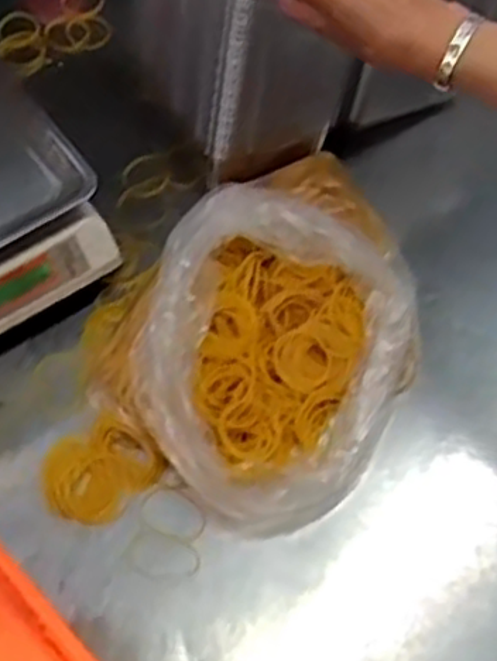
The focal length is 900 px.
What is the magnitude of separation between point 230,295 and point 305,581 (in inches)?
8.85

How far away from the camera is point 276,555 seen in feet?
2.15

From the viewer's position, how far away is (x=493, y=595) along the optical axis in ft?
2.06

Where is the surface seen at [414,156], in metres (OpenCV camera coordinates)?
(0.156, -0.164, 0.848)

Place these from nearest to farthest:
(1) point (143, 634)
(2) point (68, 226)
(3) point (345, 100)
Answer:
(1) point (143, 634) → (2) point (68, 226) → (3) point (345, 100)

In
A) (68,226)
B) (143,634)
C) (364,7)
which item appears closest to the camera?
(364,7)

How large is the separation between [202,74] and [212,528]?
0.34 meters

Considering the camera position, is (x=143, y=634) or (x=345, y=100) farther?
(x=345, y=100)

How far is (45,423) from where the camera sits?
70.8cm

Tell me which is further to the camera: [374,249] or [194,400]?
[374,249]

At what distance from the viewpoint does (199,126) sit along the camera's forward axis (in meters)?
0.74

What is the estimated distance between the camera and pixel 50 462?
685mm

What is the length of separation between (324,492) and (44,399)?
0.24m

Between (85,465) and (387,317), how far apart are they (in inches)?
10.07

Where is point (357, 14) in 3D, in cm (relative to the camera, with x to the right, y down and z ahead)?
(7.0, -20.0, 57.6)

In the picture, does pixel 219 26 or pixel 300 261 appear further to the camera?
pixel 300 261

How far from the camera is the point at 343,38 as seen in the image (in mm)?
602

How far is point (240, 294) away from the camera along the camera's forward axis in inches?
28.17

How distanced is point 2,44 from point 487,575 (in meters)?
0.70

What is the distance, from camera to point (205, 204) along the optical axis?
71.7 cm

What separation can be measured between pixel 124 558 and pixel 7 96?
1.308 ft

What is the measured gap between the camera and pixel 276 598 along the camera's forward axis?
638mm

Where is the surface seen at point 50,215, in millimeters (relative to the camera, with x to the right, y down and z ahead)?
(-149, -87, 685)
